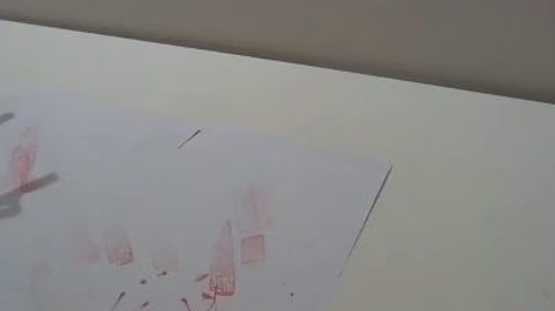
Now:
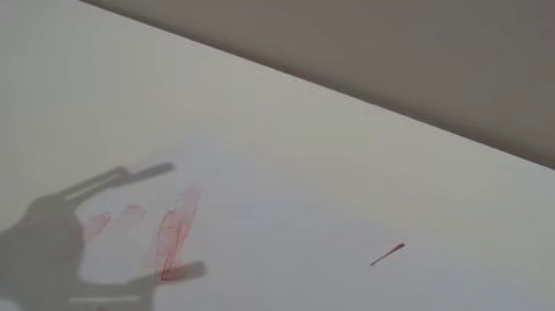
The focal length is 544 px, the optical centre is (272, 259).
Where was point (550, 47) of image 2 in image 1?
out of view
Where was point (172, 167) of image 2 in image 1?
[12, 115]
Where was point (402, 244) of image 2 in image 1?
[199, 130]
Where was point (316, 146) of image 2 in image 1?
[124, 80]
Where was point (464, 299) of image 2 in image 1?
[245, 153]
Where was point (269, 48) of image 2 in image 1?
[72, 15]
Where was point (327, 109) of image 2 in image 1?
[129, 52]
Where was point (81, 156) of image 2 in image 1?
out of view
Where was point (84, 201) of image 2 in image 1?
out of view
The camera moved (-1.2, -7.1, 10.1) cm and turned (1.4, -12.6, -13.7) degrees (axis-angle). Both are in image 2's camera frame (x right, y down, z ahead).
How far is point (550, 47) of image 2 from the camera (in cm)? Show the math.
Same point in image 1: out of view, so can't triangulate
Depth by eye ≈ 27.4 cm
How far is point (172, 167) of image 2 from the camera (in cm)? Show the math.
Same point in image 1: (12, 115)
Lens distortion: small
Corrected for the turn = (12, 115) rotated by (-1.4, 12.6, 13.7) degrees = (183, 99)
Shift in y = 99 − 167 = -68 px
Pixels from centre = 99 − 259 = -160 px
Depth = (focal length × move down − pixels from centre × move ahead) ÷ shift = (544 × (-7.1) − (-160) × 10.1) ÷ (-68) = (-3862.4 − (-1616)) ÷ (-68) = -2246.4 ÷ (-68) = 33.0 cm
